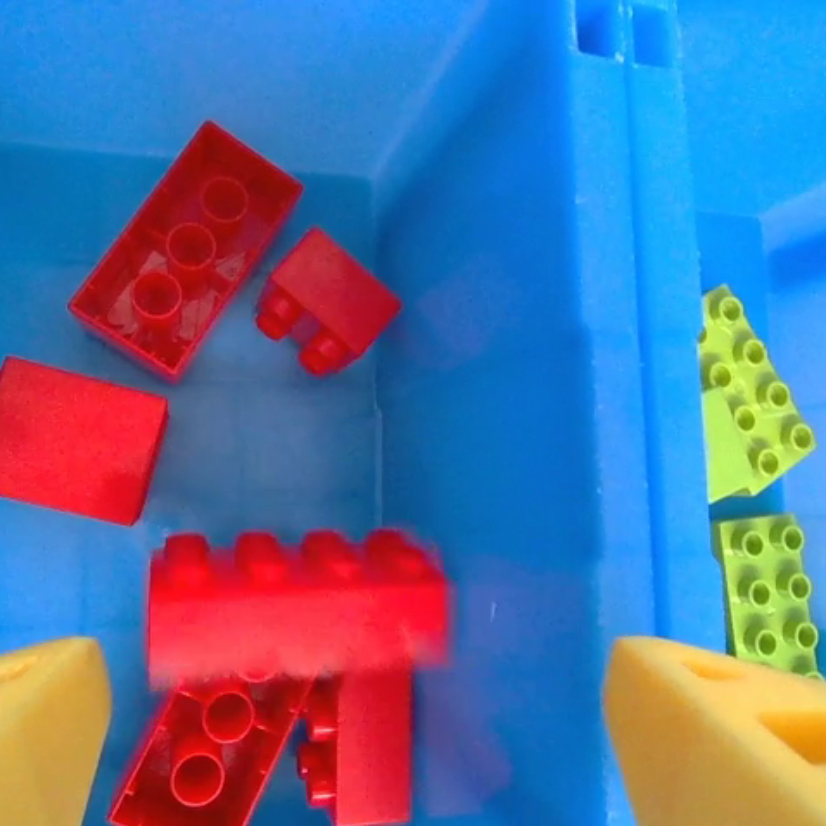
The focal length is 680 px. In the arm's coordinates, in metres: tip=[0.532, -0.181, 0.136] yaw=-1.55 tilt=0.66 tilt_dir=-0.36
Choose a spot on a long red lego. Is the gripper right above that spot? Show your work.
Long red lego: pixel (298, 602)
Where the gripper would land: (290, 624)
Gap right in the picture ≈ 0.002 m
Gap up in the picture ≈ 0.004 m
Picture right, in the arm's axes = (cos(yaw), sin(yaw)) = (cos(-1.55), sin(-1.55)) = (0.021, -1.000)
Picture up, in the arm's axes = (-sin(yaw), cos(yaw)) = (1.000, 0.021)
Move = gap right × picture right + gap up × picture up = 0.002 × (0.021, -1.000) + 0.004 × (1.000, 0.021) = (0.004, -0.002) m
New position = tip + move = (0.532, -0.181) + (0.004, -0.002) = (0.536, -0.183) m
Length of the move = √(0.004² + (-0.002)²) = 0.004 m
Lined up (within 0.02 m)? 0.004 < 0.02, so yes
